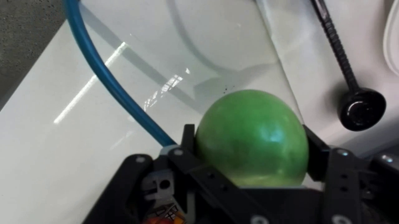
depth to the apple seen at column 252, row 138 (centimeters): 12
depth to the point at column 23, row 168 (centimeters): 24
depth to the point at column 349, row 36 (centimeters): 18
depth to the point at column 92, row 59 (centimeters): 14
depth to the point at column 312, row 115 (centimeters): 23
